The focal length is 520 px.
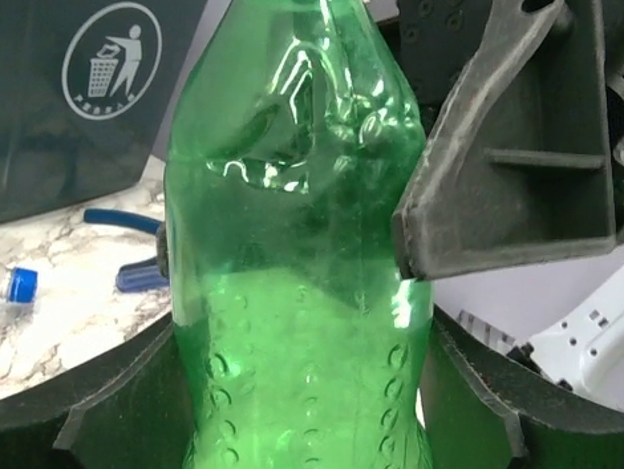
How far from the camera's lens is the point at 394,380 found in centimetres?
10.9

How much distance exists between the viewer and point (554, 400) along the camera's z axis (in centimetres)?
7.6

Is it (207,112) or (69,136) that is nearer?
(207,112)

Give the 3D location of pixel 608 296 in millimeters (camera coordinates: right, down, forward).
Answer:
(260, 55, 442)

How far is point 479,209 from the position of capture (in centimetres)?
10.5

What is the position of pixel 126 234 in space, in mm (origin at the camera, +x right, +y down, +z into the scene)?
(-226, 0, 646)

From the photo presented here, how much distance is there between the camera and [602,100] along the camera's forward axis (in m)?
0.130

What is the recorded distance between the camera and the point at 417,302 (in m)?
0.110

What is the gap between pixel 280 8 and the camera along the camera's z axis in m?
0.099

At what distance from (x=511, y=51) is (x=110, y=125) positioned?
1.881 feet

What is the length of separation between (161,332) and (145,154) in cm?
64.0

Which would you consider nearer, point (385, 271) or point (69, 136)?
point (385, 271)

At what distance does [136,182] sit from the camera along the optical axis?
74.0cm

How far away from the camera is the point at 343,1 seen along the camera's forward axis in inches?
3.99

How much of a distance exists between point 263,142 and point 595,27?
0.095 m

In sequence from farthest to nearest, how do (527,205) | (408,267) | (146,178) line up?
(146,178), (527,205), (408,267)

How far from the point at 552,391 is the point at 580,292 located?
742 mm

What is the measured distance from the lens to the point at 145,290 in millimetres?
571

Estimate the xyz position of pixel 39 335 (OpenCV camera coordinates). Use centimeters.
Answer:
(-24.2, 9.0, 46.7)

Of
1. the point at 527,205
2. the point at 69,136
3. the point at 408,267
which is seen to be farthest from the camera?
the point at 69,136

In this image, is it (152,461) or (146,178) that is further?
(146,178)

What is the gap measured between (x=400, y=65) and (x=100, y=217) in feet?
1.755

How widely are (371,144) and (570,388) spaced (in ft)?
1.394
